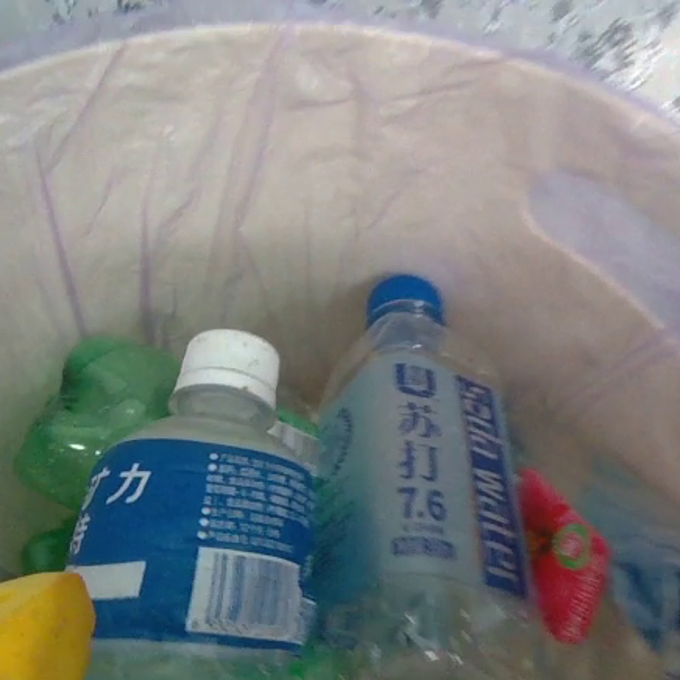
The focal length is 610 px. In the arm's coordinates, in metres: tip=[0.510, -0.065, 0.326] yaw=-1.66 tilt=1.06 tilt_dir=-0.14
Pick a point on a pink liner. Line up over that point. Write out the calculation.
Pink liner: at (348, 172)
Where the gripper would land: (370, 677)
Error right in the picture ≈ -0.013 m
Error up in the picture ≈ 0.163 m
Picture right, in the arm's axes = (cos(yaw), sin(yaw)) = (cos(-1.66), sin(-1.66)) = (-0.089, -0.996)
Picture up, in the arm's axes = (-sin(yaw), cos(yaw)) = (0.996, -0.089)
Move = error right × picture right + error up × picture up = -0.013 × (-0.089, -0.996) + 0.163 × (0.996, -0.089) = (0.164, -0.002) m
Goal = tip + move = (0.510, -0.065) + (0.164, -0.002) = (0.674, -0.067) m
Distance to move = √(0.164² + (-0.002)²) = 0.164 m
Lined up before moving (within 0.02 m)? 0.164 ≥ 0.02, so no
